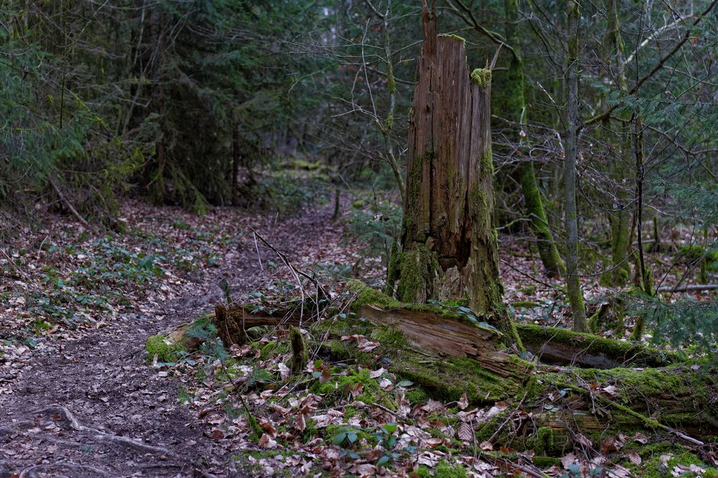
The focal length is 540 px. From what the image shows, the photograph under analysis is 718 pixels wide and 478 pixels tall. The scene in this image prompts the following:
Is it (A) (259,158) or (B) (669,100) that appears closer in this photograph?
(B) (669,100)

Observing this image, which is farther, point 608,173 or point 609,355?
point 608,173

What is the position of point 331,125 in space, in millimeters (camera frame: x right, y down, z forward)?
(-778, -3203, 15180)

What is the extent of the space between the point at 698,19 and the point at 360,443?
18.1 feet

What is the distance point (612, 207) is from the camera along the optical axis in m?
8.27

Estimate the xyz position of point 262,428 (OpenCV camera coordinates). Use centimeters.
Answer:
(-76, 150, 427)

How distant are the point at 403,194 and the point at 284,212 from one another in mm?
10368

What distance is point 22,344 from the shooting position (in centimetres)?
619

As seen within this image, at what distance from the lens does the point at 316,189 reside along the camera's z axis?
20.2 m

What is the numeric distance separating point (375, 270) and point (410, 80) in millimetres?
6059

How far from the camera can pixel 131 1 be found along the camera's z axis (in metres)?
15.2

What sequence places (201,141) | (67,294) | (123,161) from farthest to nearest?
(201,141) > (123,161) > (67,294)

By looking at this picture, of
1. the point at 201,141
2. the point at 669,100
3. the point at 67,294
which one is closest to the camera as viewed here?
the point at 669,100

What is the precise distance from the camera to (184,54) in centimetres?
1614

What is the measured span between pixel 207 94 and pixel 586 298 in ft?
38.4

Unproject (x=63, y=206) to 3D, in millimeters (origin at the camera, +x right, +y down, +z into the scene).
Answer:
(-6171, -682, 11266)

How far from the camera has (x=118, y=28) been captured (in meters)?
14.8

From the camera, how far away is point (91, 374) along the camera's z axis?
5.68 meters

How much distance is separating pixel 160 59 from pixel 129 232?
6250 mm

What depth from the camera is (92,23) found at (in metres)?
12.3

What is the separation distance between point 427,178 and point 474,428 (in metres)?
2.47

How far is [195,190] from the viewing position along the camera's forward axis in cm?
1602

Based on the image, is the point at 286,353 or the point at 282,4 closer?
the point at 286,353
